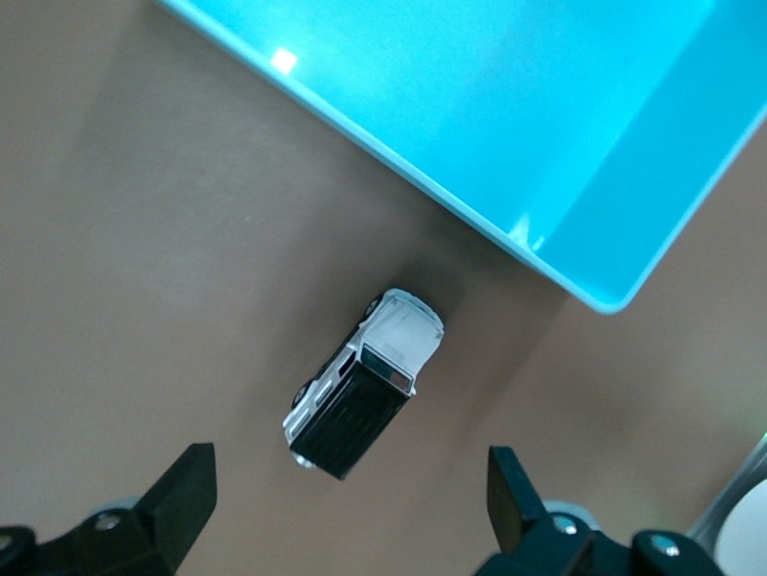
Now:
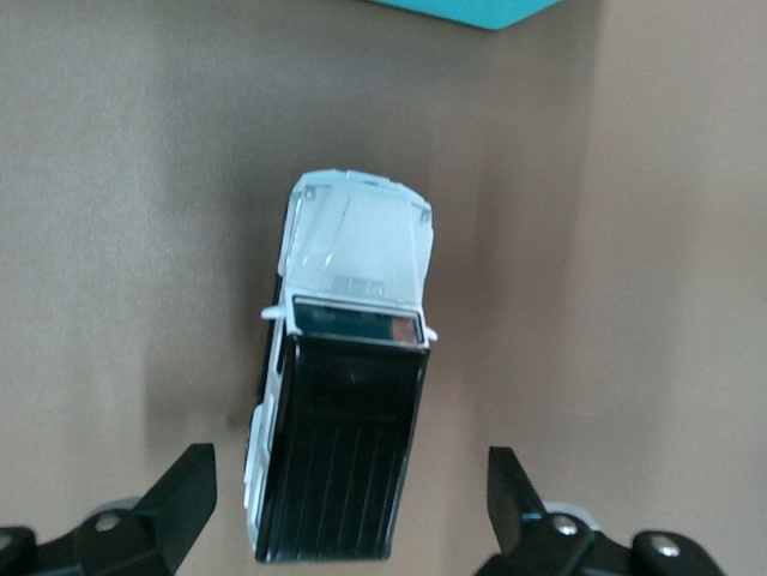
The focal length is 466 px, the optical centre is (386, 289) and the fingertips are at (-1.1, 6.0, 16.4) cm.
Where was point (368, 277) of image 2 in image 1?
[399, 351]
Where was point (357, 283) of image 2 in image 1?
[393, 351]
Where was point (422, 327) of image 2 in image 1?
[411, 385]
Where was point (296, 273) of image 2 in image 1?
[369, 333]
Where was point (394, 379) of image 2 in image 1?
[389, 402]
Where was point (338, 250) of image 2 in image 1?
[392, 333]
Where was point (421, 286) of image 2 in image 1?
[420, 367]
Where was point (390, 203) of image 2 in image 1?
[425, 323]
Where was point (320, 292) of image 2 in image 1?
[375, 347]
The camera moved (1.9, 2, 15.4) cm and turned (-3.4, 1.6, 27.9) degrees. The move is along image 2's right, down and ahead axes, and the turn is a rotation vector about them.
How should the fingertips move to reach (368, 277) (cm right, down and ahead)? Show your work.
Same point in image 1: (399, 351)
Lens distortion: small
With the camera's turn undone = (399, 351) rotated by (3.4, -1.6, -27.9) degrees = (407, 314)
Disparity in x = 407 - 368 = 39 px
Pixels from centre = 407 - 386 = 21 px
Depth = (focal length × move right - pixels from centre × move ahead) / disparity = (466 × 1.9 - 21 × 15.4) / 39 = (885.4 - 323.4) / 39 = 562 / 39 = 14.4 cm
Right of the camera = (x - centre x) × depth / focal length = (368 - 386) × 14.4 / 466 = -0.6 cm
Down from the camera = (y - centre y) × depth / focal length = (277 - 289) × 14.4 / 466 = -0.4 cm
Offset = (right, down, depth) - fingertips = (-0.6, -0.4, 14.4) - (-1.1, 6.0, 16.4) = (0.5, -6.4, -2.0) cm
Between the fingers? no
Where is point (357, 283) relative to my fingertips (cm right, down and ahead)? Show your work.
Same point in image 1: (393, 351)
Lens distortion: small
With the camera's turn undone = (393, 351) rotated by (3.4, -1.6, -27.9) degrees = (402, 317)
Disparity in x = 402 - 357 = 45 px
Pixels from centre = 402 - 386 = 16 px
Depth = (focal length × move right - pixels from centre × move ahead) / disparity = (466 × 1.9 - 16 × 15.4) / 45 = (885.4 - 246.4) / 45 = 639 / 45 = 14.2 cm
Right of the camera = (x - centre x) × depth / focal length = (357 - 386) × 14.2 / 466 = -0.9 cm
Down from the camera = (y - centre y) × depth / focal length = (283 - 289) × 14.2 / 466 = -0.2 cm
Offset = (right, down, depth) - fingertips = (-0.9, -0.2, 14.2) - (-1.1, 6.0, 16.4) = (0.2, -6.2, -2.2) cm
Between the fingers? no
